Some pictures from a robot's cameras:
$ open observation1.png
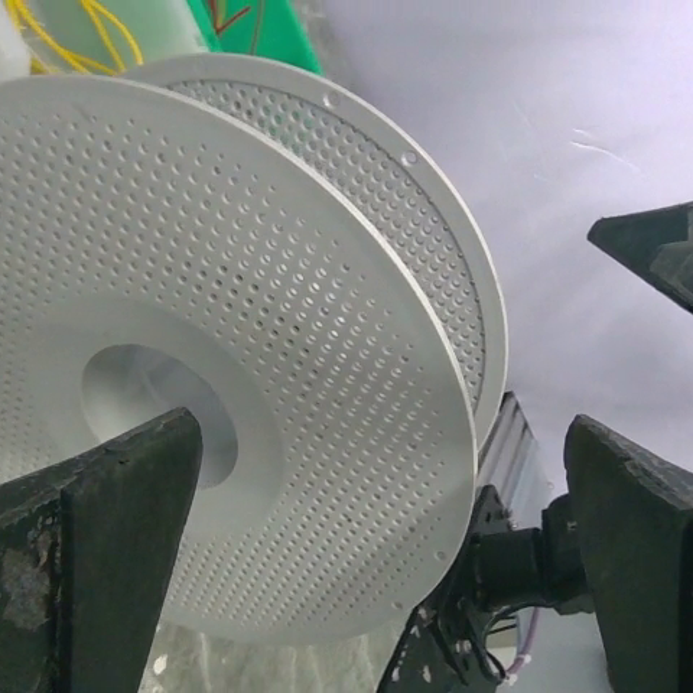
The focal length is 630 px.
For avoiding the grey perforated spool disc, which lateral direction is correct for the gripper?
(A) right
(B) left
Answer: (A) right
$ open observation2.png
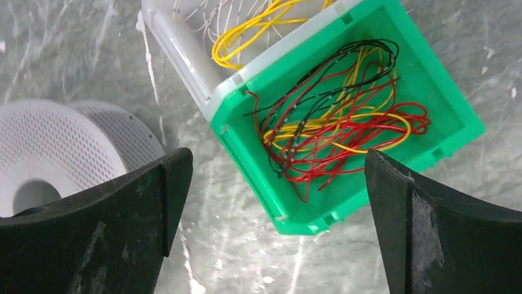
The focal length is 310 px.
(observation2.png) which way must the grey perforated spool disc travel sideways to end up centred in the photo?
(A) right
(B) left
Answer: (A) right
